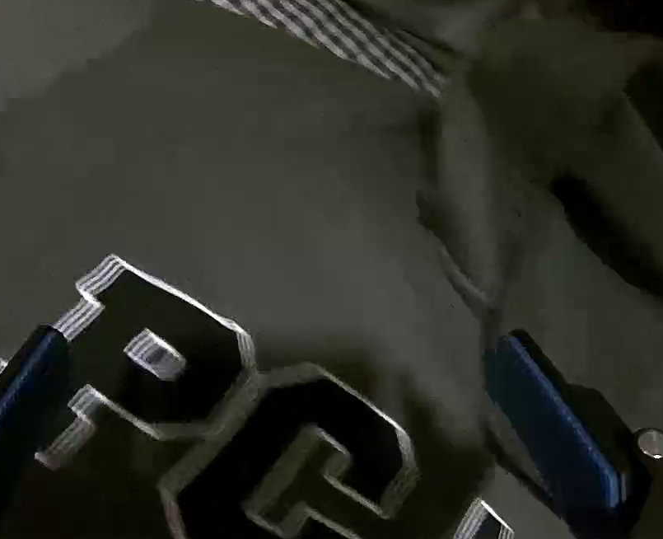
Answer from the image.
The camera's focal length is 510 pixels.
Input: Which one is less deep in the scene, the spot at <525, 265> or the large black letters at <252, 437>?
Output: The large black letters at <252, 437>.
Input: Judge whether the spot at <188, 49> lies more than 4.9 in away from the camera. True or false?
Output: True.
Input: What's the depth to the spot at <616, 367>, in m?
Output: About 0.202 m.
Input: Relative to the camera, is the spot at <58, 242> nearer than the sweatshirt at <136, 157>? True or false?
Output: True.
